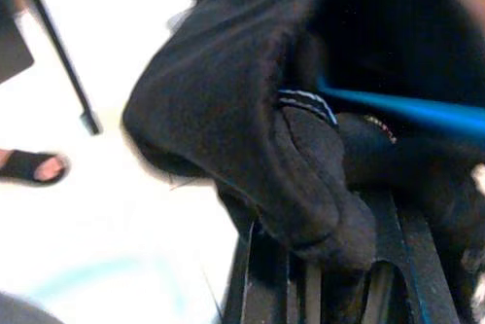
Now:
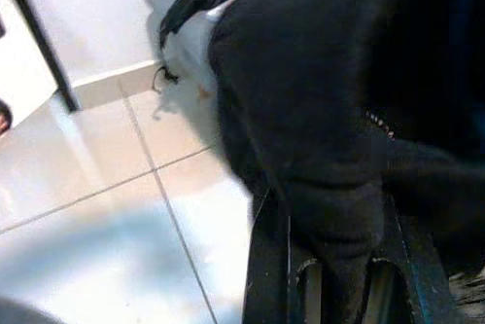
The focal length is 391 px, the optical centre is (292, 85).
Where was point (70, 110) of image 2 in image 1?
[94, 133]
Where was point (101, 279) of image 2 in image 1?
[120, 298]
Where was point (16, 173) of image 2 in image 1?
[41, 195]
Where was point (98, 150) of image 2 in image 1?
[120, 171]
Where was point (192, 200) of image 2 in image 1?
[211, 219]
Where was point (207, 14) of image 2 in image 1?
hidden
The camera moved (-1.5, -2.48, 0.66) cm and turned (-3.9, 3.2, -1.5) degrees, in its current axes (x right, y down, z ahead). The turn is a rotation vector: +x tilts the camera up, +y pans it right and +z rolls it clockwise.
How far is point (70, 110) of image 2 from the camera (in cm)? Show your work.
Match in image 1: (94, 133)
Lens distortion: small
With the camera's turn undone = (94, 133) rotated by (3.9, -3.2, 1.5) degrees = (66, 102)
Parallax in y = 102 - 110 = -8 px, too small to triangulate
Estimated depth ≈ 117.7 cm
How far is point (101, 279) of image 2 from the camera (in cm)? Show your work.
Match in image 1: (120, 298)
Lens distortion: small
With the camera's turn undone = (120, 298) rotated by (3.9, -3.2, 1.5) degrees = (94, 265)
Parallax in y = 265 - 279 = -14 px
Pixels from centre = 265 - 85 = 180 px
Depth = (focal length × move down - pixels from centre × move ahead) / parallax = (391 × (-2.48) - 180 × 0.66) / (-14) = (-969.68 - 118.8) / (-14) = -1088.48 / (-14) = 77.7 cm
